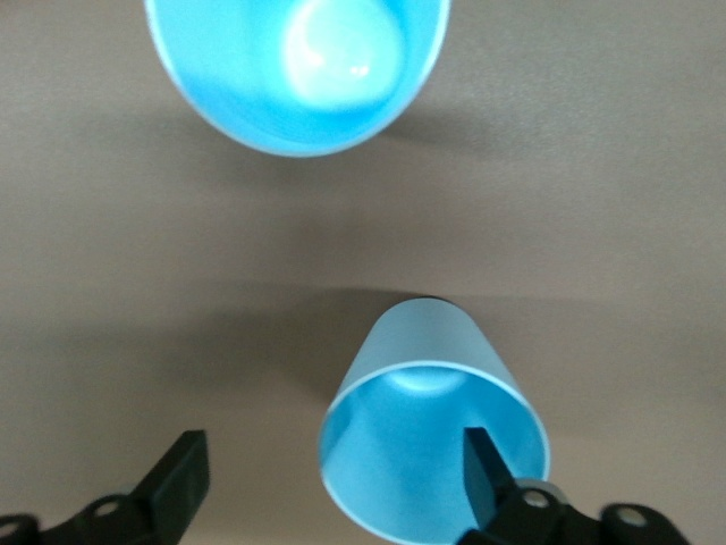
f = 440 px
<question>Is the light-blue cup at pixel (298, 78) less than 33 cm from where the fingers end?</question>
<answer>Yes</answer>
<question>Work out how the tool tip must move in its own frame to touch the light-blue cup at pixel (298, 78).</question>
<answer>Left by 1.8 cm / up by 14.0 cm / forward by 4.2 cm</answer>
